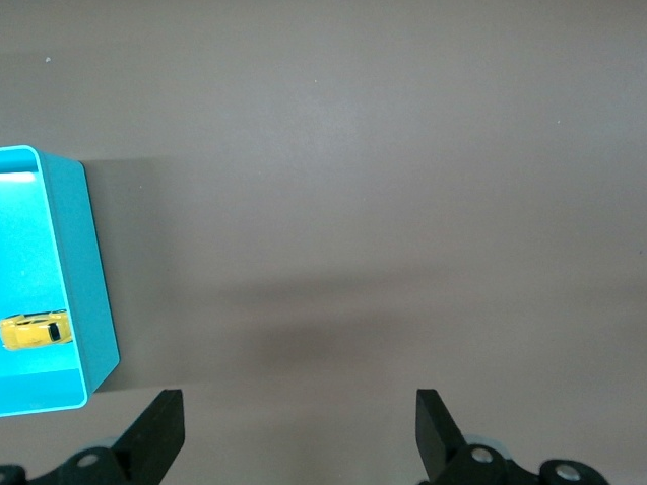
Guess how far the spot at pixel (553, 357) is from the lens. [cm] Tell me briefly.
Roughly 59.1 centimeters.
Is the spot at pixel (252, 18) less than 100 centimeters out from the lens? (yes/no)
Yes.
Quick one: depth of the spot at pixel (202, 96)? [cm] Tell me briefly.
About 53.0 centimeters from the camera.
